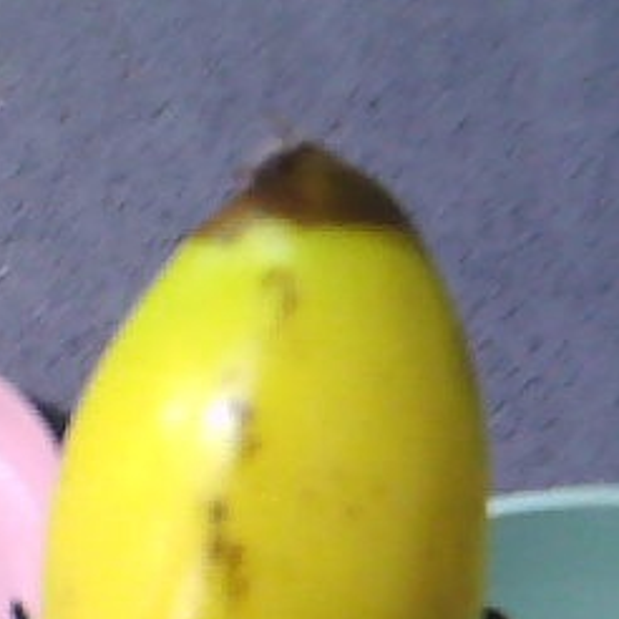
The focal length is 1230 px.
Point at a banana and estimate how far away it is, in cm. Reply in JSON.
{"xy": [262, 612], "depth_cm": 8.8}
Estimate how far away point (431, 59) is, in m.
0.458
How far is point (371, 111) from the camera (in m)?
0.451
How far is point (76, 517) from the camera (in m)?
0.097
